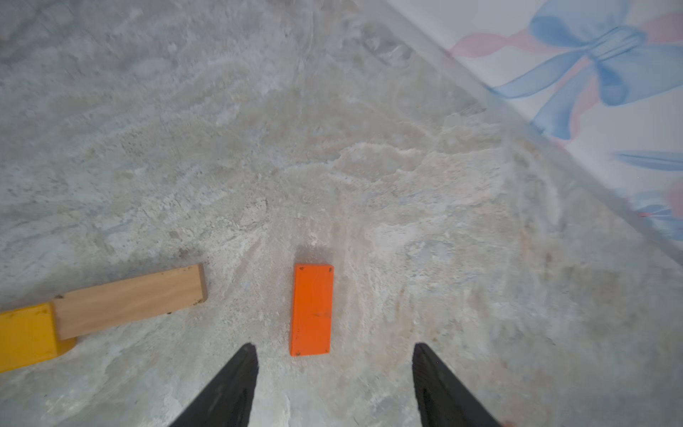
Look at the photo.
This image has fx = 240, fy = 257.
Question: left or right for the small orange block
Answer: Left.

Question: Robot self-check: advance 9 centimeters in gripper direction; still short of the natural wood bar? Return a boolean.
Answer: False

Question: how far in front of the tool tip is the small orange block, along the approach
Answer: About 6.5 centimeters.

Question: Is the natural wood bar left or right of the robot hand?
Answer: Left.

